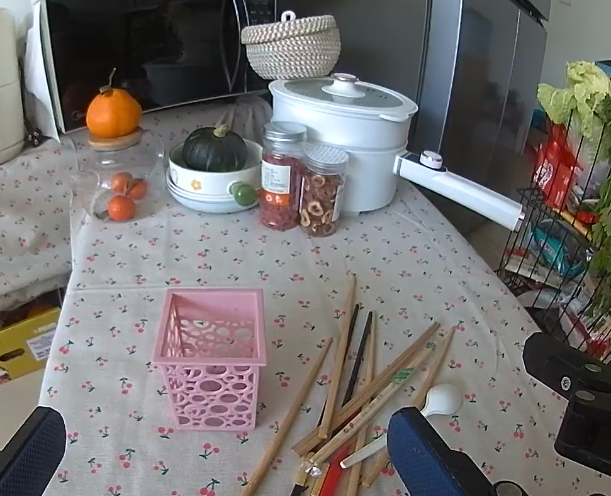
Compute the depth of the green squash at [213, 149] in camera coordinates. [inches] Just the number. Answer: 21.5
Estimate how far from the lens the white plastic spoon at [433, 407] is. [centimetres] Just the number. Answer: 32.8
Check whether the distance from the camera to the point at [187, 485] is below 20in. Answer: yep
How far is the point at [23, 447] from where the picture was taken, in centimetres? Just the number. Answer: 6.5
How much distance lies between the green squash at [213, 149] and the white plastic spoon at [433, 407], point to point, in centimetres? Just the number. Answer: 44.4
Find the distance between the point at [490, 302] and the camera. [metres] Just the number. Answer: 0.484
